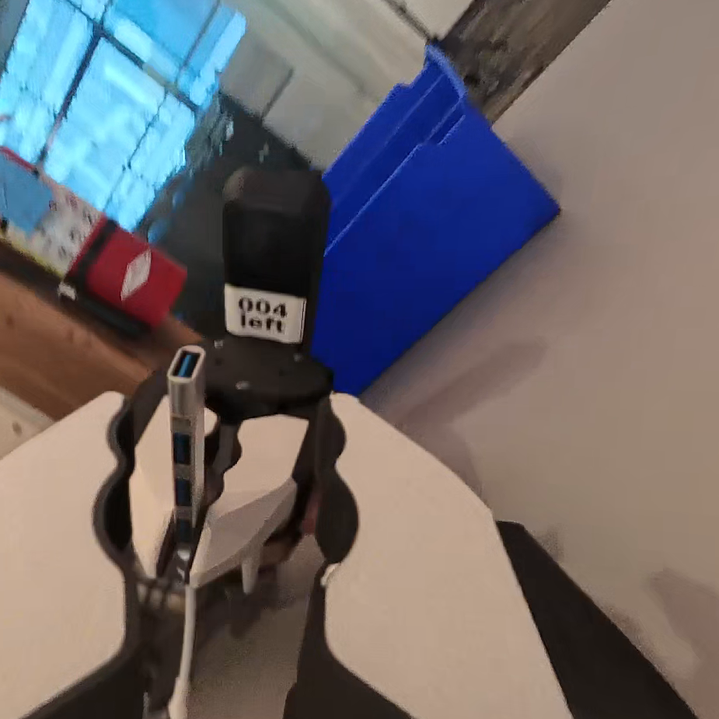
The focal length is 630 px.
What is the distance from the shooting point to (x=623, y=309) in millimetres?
349

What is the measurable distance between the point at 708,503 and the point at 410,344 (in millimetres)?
278

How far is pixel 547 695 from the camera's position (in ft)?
0.229

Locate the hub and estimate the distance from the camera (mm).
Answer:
(183, 412), 163 mm

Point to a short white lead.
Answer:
(190, 641)

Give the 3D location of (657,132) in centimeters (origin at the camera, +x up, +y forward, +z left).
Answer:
(12.5, 43.3, -16.1)

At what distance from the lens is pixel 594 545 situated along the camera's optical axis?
0.874ft

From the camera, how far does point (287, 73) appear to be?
469.2 cm

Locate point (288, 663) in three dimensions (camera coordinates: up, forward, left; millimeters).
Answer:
(-187, 361, 45)

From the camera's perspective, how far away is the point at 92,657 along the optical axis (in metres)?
0.062

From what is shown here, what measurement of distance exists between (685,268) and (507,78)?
3.254 metres

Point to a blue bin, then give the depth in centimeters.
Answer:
(431,251), 46.1 centimeters

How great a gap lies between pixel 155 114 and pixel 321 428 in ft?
15.882

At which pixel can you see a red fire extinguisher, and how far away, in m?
(116, 267), 0.792 m

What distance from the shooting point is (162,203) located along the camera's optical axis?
4421 millimetres

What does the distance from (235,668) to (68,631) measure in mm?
389

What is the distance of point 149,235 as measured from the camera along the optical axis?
4.326 meters

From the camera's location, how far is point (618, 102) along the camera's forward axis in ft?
1.631
